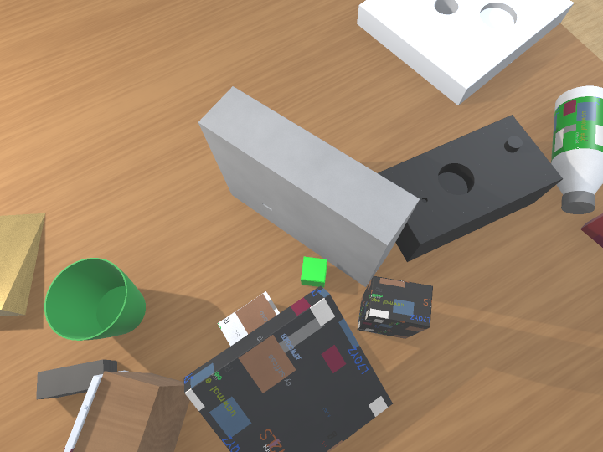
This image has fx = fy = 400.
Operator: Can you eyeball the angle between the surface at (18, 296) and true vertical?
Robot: 0 deg
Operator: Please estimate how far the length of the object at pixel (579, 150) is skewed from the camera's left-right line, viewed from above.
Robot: 74 deg
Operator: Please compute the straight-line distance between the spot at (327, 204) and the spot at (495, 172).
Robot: 20.8 cm
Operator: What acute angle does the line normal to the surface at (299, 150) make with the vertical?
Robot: 0 deg
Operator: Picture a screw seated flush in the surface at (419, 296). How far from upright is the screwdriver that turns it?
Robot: 0 deg
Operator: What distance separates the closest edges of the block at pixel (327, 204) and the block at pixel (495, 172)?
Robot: 1.3 cm
